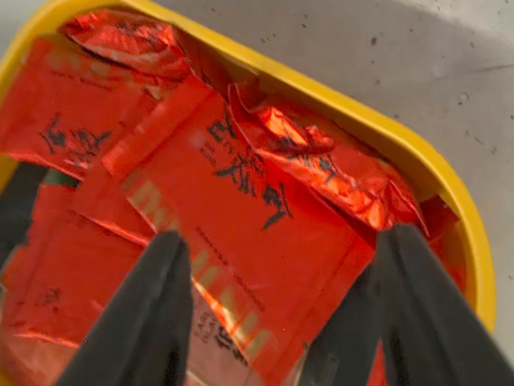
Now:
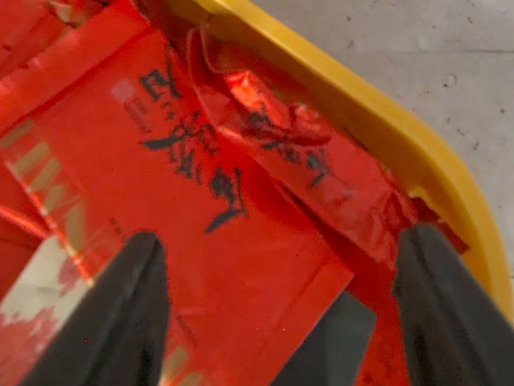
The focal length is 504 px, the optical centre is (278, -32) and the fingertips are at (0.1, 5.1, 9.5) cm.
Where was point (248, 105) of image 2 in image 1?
[277, 132]
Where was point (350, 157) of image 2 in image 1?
[352, 159]
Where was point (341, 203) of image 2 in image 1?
[352, 194]
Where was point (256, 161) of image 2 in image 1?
[292, 175]
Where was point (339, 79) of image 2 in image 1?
[342, 105]
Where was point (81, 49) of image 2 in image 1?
[167, 115]
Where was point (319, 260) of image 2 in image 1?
[349, 244]
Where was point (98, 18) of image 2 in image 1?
[177, 91]
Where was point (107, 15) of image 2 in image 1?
[182, 88]
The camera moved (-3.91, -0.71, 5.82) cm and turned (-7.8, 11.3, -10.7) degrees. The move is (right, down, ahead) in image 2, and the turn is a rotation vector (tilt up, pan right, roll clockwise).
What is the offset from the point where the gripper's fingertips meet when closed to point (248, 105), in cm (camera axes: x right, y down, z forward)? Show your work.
Same point in image 1: (277, 132)
Lens distortion: small
Without the rotation = (277, 132) rotated by (7.8, -11.3, 10.7) degrees = (154, 50)
Parallax in x = 154 - 248 = -94 px
Pixels from centre = 154 - 278 = -124 px
Depth = (focal length · move right - pixels from centre · move ahead) / parallax = (504 · (-3.91) - (-124) · 5.82) / (-94) = (-1970.64 - (-721.68)) / (-94) = -1248.96 / (-94) = 13.3 cm
Right of the camera ≈ -0.8 cm
Down from the camera ≈ 3.4 cm
Offset = (right, down, depth) - fingertips = (-0.8, 3.4, 13.3) - (0.1, 5.1, 9.5) = (-0.9, -1.7, 3.8) cm
Between the fingers? no
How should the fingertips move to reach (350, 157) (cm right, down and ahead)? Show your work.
Same point in image 1: (352, 159)
Lens distortion: small
Without the rotation = (352, 159) rotated by (7.8, -11.3, 10.7) degrees = (223, 84)
Parallax in x = 223 - 350 = -127 px
Pixels from centre = 223 - 278 = -55 px
Depth = (focal length · move right - pixels from centre · move ahead) / parallax = (504 · (-3.91) - (-55) · 5.82) / (-127) = (-1970.64 - (-320.1)) / (-127) = -1650.54 / (-127) = 13.0 cm
Right of the camera ≈ 1.8 cm
Down from the camera ≈ 4.6 cm
Offset = (right, down, depth) - fingertips = (1.8, 4.6, 13.0) - (0.1, 5.1, 9.5) = (1.7, -0.5, 3.5) cm
Between the fingers? no
